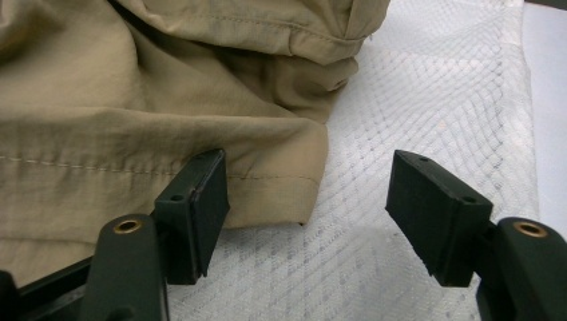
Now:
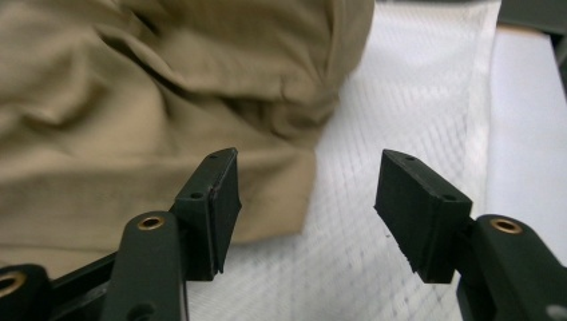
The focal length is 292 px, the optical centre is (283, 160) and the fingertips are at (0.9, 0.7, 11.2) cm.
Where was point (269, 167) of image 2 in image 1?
[270, 139]
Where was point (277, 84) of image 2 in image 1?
[284, 34]
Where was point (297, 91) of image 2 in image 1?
[309, 43]
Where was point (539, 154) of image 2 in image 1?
out of view
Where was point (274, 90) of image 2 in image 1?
[280, 41]
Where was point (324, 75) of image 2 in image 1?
[344, 26]
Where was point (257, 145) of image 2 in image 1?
[256, 110]
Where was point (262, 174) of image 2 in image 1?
[262, 146]
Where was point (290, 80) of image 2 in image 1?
[302, 30]
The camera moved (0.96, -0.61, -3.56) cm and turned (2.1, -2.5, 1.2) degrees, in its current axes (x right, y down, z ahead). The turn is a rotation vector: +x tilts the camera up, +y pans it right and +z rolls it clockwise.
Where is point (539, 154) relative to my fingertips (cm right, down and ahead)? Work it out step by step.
In image 1: out of view, so can't triangulate
Depth ~ 18.3 cm
Right of the camera ~ 16.3 cm
Down from the camera ~ -0.4 cm
Offset = (right, down, depth) - fingertips = (16.3, -0.4, 18.3) - (0.9, 0.7, 11.2) = (15.4, -1.1, 7.1) cm
Between the fingers? no
